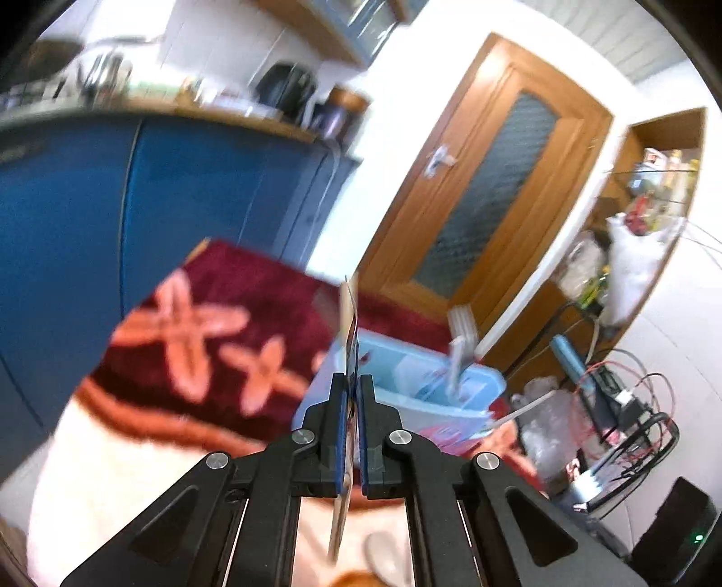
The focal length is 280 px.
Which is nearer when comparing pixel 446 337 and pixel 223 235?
pixel 446 337

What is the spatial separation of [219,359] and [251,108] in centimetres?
83.3

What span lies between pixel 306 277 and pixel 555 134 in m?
1.496

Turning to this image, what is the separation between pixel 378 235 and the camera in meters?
1.464

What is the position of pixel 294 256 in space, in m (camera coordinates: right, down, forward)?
(-0.326, -0.287, 1.473)

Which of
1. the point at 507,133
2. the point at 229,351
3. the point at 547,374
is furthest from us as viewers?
the point at 507,133

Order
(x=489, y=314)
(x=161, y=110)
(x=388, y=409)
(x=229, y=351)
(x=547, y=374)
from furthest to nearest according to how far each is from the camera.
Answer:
(x=489, y=314), (x=547, y=374), (x=161, y=110), (x=229, y=351), (x=388, y=409)

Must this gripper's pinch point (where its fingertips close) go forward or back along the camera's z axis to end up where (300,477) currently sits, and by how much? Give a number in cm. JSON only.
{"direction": "back", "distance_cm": 6.6}

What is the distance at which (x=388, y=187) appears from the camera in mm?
1405

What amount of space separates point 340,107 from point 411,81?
0.454 m

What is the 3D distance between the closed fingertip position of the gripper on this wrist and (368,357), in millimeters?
107

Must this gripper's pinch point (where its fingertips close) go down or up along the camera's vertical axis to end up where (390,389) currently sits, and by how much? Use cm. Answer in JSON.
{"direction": "down", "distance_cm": 4.2}

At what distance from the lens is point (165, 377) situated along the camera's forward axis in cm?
20.9

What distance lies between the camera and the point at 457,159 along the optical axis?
1163mm

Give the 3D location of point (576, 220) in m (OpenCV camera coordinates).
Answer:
(1.193, -0.478, 1.097)

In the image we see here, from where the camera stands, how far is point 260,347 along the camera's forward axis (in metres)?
0.296

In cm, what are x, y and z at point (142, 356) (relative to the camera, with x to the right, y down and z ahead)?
(-20.2, 4.6, 20.7)

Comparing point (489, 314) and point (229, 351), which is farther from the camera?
point (489, 314)

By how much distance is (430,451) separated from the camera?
2.76 inches

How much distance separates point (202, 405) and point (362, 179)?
57.80 inches

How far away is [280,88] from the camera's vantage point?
31.71 inches

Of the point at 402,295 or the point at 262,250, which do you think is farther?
the point at 402,295

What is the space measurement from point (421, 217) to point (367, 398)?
54.20 inches

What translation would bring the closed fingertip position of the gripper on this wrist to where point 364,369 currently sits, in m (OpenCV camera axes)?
(0.009, 0.019, 0.113)

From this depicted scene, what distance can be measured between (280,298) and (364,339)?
0.199m

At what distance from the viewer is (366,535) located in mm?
175

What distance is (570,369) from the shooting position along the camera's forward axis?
436 millimetres
